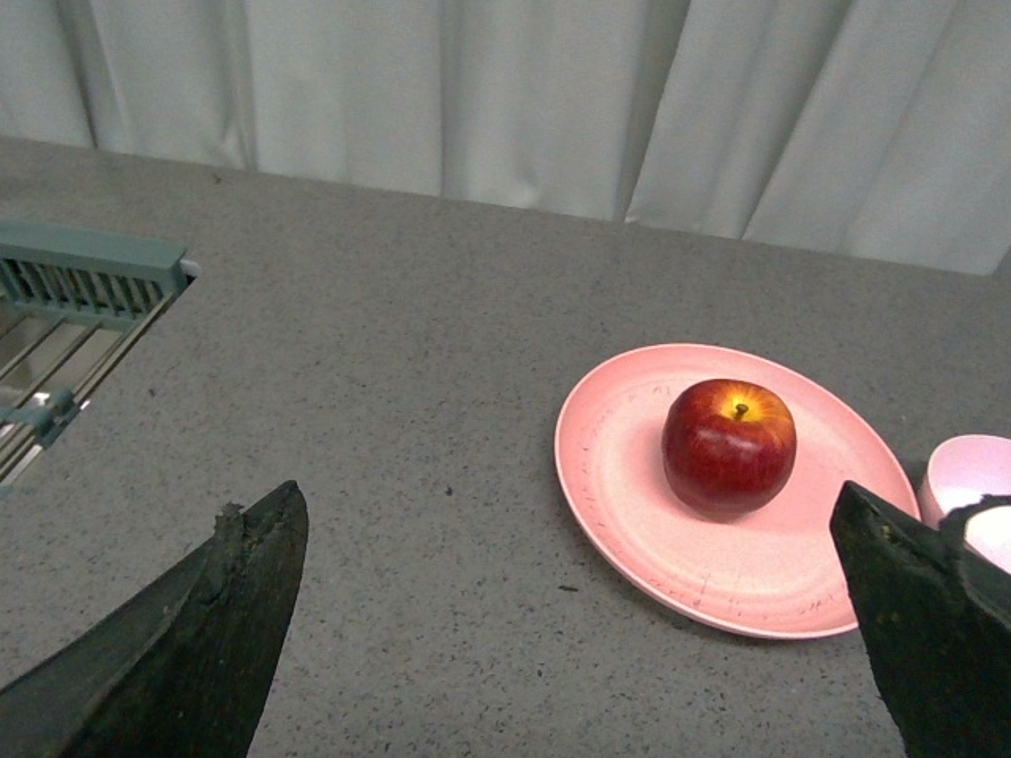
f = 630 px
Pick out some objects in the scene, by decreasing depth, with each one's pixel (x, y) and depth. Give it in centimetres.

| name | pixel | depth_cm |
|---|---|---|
| gray dish rack | [73, 302] | 61.2 |
| white curtain | [872, 128] | 57.8 |
| pink cup | [962, 469] | 42.3 |
| pink plate | [774, 570] | 37.4 |
| red apple | [729, 446] | 35.2 |

